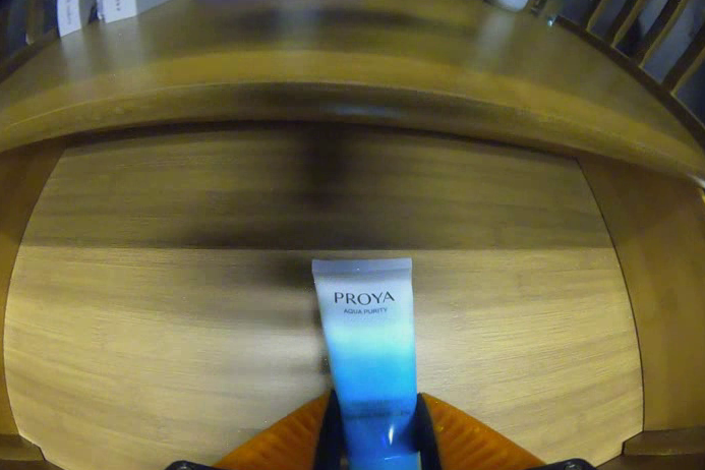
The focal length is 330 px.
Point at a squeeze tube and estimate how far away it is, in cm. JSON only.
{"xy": [368, 358], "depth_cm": 12.3}
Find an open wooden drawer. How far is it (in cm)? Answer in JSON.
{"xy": [145, 358], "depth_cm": 14.3}
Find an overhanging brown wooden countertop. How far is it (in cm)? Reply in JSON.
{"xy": [327, 73], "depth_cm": 9.2}
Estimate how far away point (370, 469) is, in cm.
10.9
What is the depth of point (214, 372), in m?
0.149
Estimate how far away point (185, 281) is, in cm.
16.7
